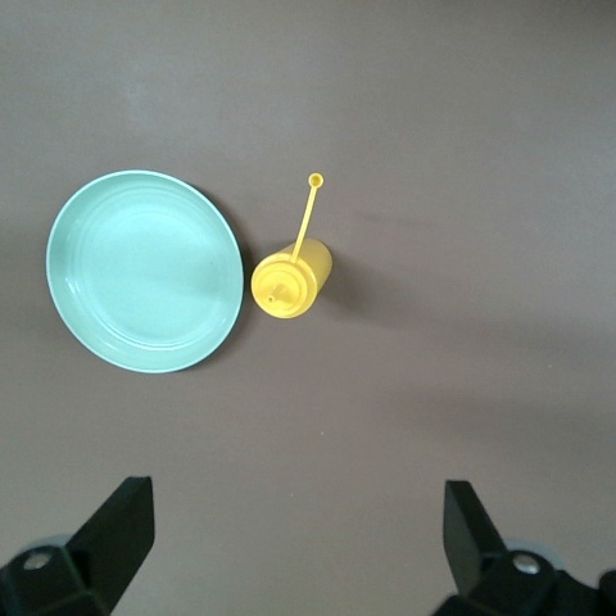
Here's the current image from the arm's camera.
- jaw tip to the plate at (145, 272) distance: 40cm
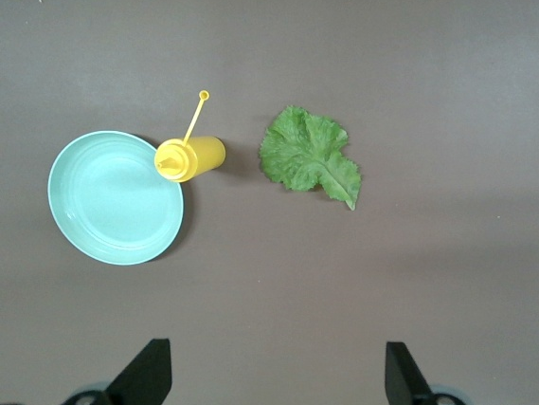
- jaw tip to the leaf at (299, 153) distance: 39cm
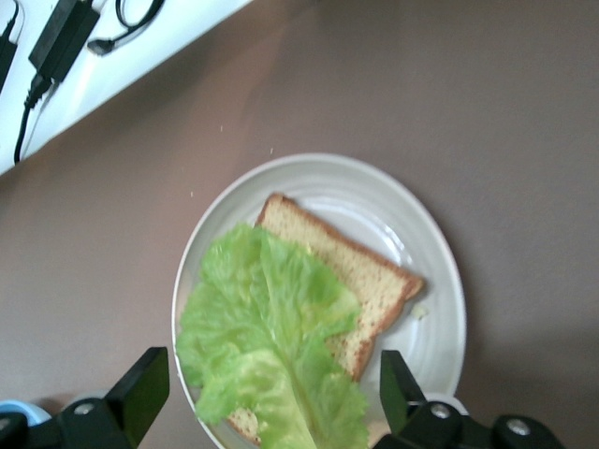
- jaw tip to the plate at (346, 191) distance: 12cm
